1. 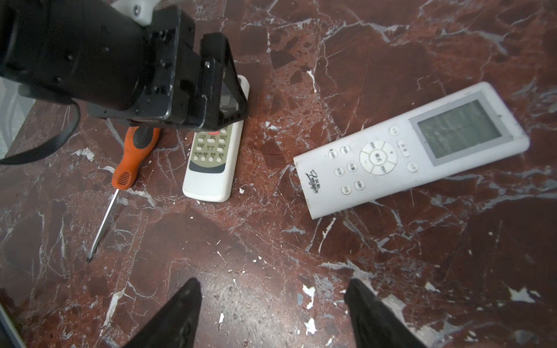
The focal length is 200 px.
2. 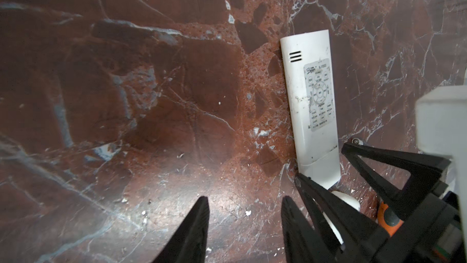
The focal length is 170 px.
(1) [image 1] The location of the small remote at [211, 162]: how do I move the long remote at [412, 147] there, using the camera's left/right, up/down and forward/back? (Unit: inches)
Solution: left 6.8 inches, down 0.3 inches, forward 2.3 inches
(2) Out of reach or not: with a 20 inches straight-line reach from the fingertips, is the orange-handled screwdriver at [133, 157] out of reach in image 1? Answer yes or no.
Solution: no
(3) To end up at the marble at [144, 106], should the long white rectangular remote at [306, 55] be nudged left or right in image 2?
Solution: left
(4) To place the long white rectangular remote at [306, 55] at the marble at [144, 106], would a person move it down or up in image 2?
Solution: down
